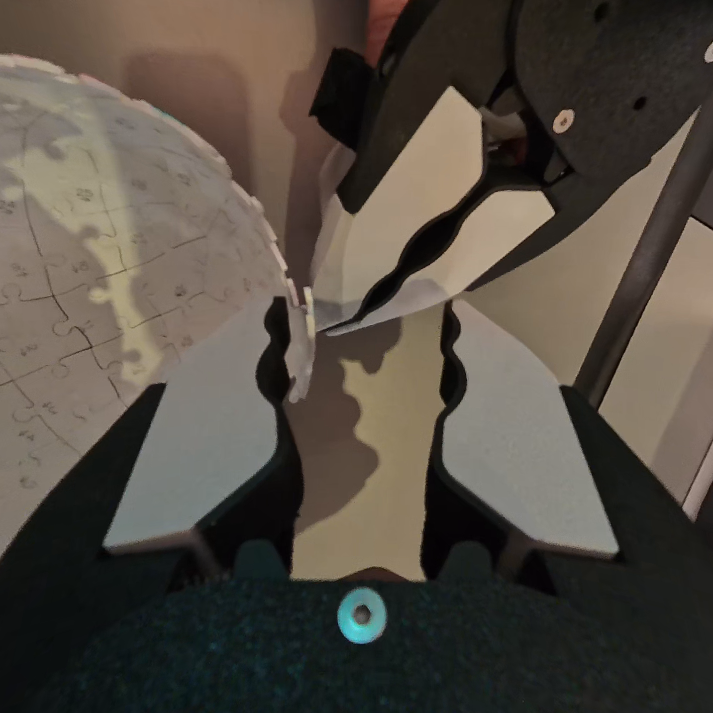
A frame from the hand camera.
**Question:** Does point column 293, row 573 lie beyond 0.1 m of the camera?
**Answer:** yes

**Question:** So how far away from us is point column 187, row 298 in this picture (meters)?
**Answer:** 0.181

**Question:** How much distance lies between point column 187, row 298 and point column 118, row 508, point to point (meters)?
**Answer:** 0.130

**Question:** Please report the distance between the lens and point column 508, row 58. Measure in meters.
**Answer:** 0.091

**Question:** At what distance from the camera does point column 293, row 127 appear (meters)?
**Answer:** 0.182

**Question:** Tell me how far into the scene point column 118, row 508 sits, measured from the camera. Measure in meters.
**Answer:** 0.067

